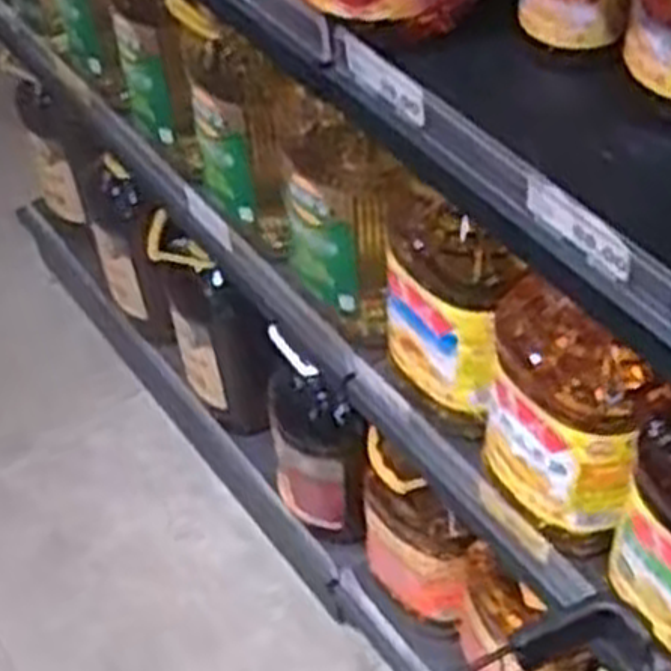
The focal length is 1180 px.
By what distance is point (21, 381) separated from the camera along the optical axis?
1.800 metres

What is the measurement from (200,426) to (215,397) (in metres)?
0.151

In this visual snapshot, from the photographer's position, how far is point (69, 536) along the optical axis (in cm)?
169.5

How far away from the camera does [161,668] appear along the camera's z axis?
1.591m

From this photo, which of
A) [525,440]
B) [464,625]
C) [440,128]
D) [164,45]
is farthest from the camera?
[464,625]

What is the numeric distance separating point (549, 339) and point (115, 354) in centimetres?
100.3

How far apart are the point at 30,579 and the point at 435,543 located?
677mm

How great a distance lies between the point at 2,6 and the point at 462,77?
32.75 inches

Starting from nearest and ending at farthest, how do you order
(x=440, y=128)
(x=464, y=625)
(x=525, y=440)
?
1. (x=440, y=128)
2. (x=525, y=440)
3. (x=464, y=625)

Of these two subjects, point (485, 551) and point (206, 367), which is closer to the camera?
point (485, 551)

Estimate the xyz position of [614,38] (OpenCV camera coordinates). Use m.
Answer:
(0.200, -0.214, 0.853)

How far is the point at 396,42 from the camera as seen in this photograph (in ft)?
3.000

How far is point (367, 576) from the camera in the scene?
1.441 meters

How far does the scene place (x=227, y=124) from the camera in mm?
1170

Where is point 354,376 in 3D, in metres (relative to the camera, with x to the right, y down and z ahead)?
(0.019, 0.042, 1.191)

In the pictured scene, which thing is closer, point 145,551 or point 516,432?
point 516,432

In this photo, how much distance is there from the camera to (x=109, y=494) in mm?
1721

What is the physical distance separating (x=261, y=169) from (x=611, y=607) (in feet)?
1.942

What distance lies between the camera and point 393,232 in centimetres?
106.6

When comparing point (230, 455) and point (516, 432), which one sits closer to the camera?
point (516, 432)

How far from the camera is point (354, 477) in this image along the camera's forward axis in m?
1.338

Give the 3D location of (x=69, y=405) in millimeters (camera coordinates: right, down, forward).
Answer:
(-403, 106, 1785)

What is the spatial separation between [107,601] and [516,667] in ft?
3.037
